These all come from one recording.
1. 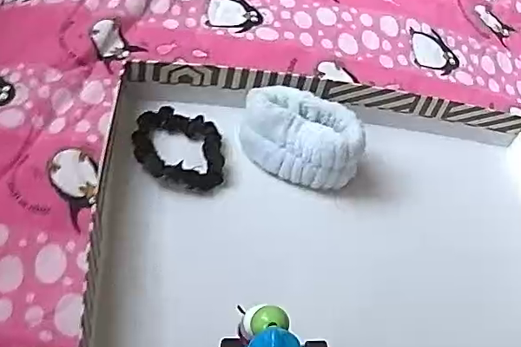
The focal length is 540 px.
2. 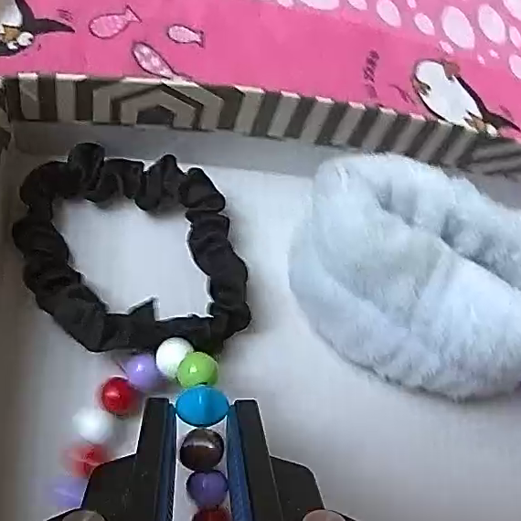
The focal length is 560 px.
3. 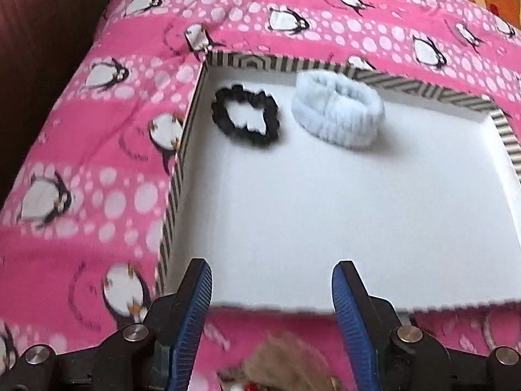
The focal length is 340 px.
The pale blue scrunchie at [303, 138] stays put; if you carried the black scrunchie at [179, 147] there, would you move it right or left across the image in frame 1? right
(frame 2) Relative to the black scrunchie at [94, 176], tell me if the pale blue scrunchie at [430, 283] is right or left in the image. right
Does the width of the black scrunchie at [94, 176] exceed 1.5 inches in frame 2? yes
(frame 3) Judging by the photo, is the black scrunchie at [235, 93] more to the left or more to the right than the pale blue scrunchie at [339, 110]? left
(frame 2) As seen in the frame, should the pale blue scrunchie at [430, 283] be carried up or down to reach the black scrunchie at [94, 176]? up
